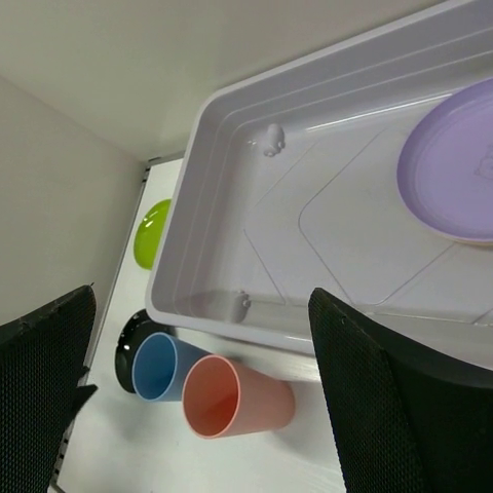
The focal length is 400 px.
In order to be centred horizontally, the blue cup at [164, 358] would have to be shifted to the right.
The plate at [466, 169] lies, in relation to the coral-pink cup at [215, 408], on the right side of it in the image.
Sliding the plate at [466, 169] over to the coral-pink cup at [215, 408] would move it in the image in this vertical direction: down.
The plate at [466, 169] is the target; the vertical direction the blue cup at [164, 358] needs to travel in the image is up.
